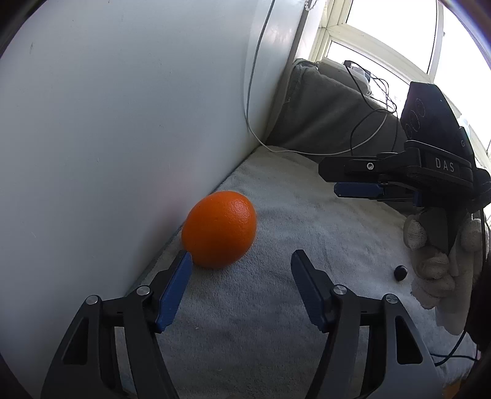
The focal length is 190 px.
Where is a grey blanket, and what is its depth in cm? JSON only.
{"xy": [242, 335], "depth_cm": 12.5}
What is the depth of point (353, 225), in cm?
26.7
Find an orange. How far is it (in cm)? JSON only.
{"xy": [218, 229], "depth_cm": 14.4}
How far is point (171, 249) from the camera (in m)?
0.176
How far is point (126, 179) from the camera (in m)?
0.098
